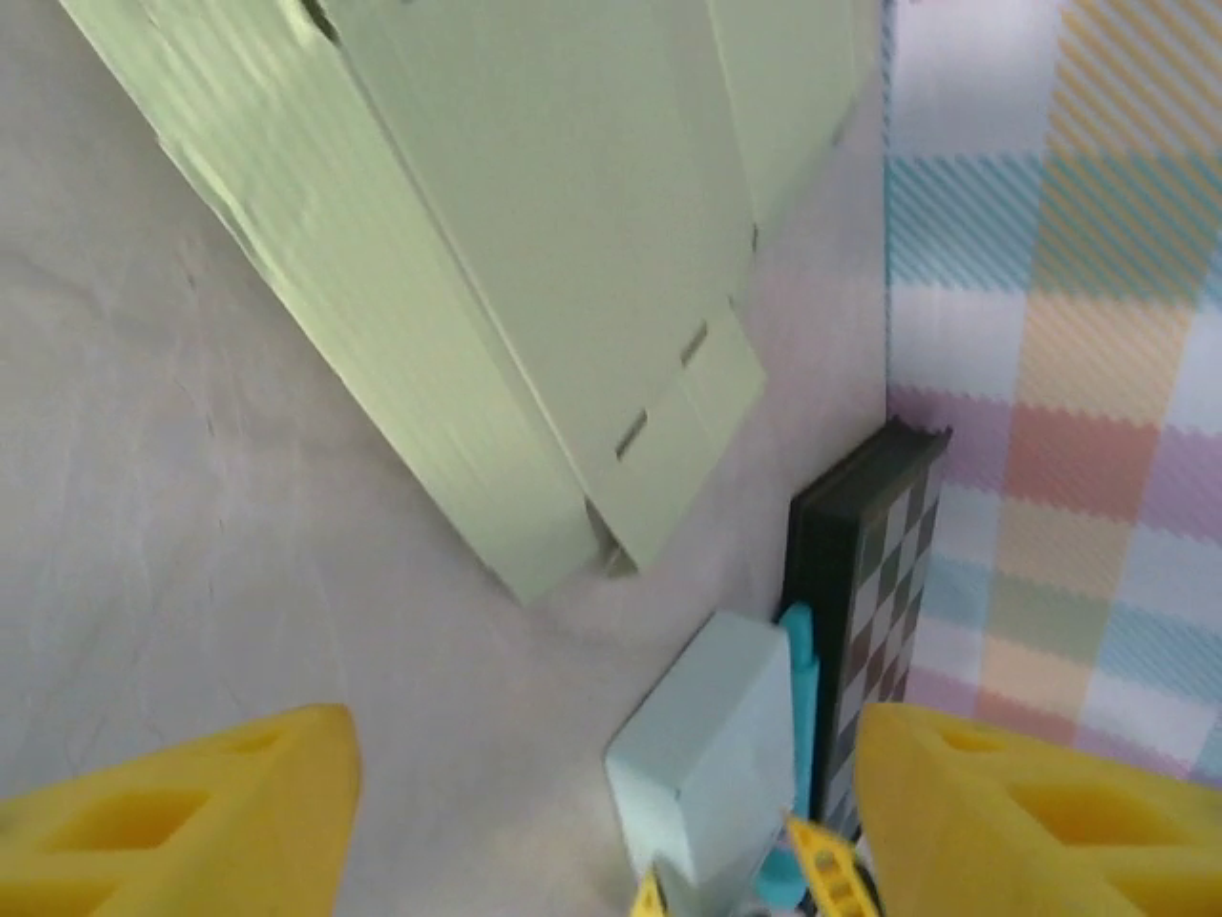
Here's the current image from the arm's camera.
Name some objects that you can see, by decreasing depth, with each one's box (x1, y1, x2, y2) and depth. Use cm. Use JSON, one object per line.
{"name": "black checkered box", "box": [783, 420, 949, 837], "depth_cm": 43.8}
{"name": "plaid cloth", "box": [884, 0, 1222, 783], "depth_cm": 42.4}
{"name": "white box", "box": [605, 611, 794, 917], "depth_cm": 33.5}
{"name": "cardboard box", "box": [63, 0, 785, 600], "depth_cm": 19.2}

